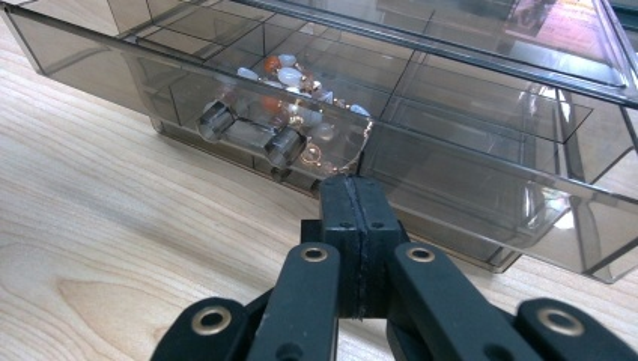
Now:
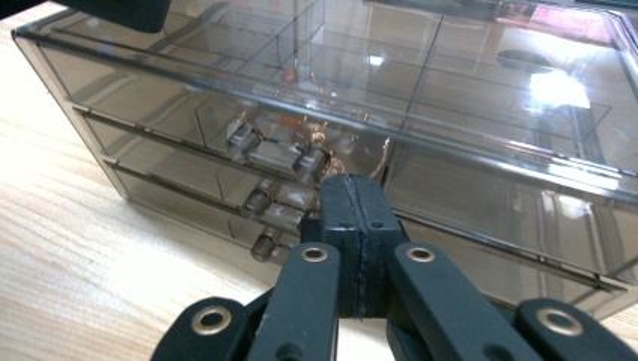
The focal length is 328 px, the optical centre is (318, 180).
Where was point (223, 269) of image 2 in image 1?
[243, 192]
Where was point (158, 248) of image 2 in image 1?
[186, 172]
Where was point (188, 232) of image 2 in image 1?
[213, 162]
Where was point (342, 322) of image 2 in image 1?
hidden
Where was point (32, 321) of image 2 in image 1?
[78, 216]
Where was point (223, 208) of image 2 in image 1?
hidden
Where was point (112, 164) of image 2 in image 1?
[153, 93]
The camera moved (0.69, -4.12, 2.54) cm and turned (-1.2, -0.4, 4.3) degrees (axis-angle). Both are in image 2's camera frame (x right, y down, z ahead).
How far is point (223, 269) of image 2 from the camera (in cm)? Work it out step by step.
Match in image 1: (243, 192)
Lens distortion: small
Without the rotation = (243, 192) rotated by (1.2, 0.4, -4.3) degrees = (246, 191)
Disparity in y = 191 - 269 = -78 px
Pixels from centre = 191 - 180 = 11 px
Depth = (focal length × move down - pixels from centre × move ahead) / disparity = (328 × (-4.12) - 11 × 2.54) / (-78) = (-1351.36 - 27.94) / (-78) = -1379.3 / (-78) = 17.7 cm
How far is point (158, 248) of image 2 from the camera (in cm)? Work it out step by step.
Match in image 1: (186, 172)
Lens distortion: small
Without the rotation = (186, 172) rotated by (1.2, 0.4, -4.3) degrees = (188, 175)
Disparity in y = 175 - 248 = -73 px
Pixels from centre = 175 - 180 = -5 px
Depth = (focal length × move down - pixels from centre × move ahead) / disparity = (328 × (-4.12) - (-5) × 2.54) / (-73) = (-1351.36 - (-12.7)) / (-73) = -1338.66 / (-73) = 18.3 cm
